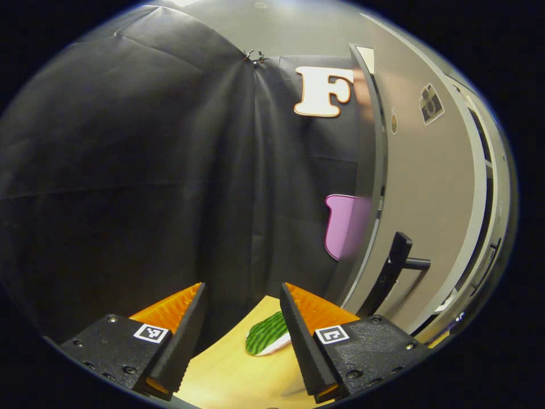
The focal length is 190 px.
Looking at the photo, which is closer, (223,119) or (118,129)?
(118,129)

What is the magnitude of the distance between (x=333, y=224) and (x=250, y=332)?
20.18 inches

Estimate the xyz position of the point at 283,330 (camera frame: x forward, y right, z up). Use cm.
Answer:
(42.9, 5.1, -43.5)

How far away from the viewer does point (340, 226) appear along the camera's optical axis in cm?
60.9

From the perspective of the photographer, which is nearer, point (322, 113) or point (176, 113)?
point (176, 113)

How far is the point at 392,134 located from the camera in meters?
0.240

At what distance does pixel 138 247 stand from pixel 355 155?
27.34 inches

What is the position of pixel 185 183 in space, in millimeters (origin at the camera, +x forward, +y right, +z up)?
(379, -198, 55)

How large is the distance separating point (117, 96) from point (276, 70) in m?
0.728

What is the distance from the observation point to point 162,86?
27.0 centimetres

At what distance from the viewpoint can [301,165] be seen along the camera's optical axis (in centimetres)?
65.8

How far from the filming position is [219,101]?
1.501 ft

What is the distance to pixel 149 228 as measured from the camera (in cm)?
30.0

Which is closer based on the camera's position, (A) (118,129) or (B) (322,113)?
(A) (118,129)

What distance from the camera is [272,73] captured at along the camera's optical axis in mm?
639

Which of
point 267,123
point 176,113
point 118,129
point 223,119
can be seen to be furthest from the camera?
point 267,123

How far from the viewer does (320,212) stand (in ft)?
2.169

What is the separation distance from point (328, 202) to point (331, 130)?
11.73 inches

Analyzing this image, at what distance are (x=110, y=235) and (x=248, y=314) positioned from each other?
66.5cm

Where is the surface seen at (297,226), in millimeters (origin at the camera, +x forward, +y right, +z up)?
(700, 100, -99)

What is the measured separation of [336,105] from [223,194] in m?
0.562

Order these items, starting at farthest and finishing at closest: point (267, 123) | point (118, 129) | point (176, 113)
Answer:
point (267, 123)
point (176, 113)
point (118, 129)

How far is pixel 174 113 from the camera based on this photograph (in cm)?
32.3
